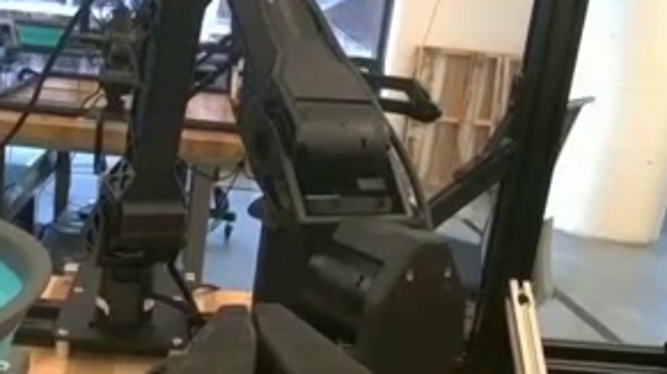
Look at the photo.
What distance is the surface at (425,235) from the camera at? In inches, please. 14.8 inches
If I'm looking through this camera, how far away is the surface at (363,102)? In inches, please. 17.3 inches
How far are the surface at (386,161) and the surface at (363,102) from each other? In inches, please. 1.5 inches
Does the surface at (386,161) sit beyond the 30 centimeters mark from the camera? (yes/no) yes
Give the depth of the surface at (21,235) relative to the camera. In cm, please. 32.4 centimeters
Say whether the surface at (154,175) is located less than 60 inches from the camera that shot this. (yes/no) yes
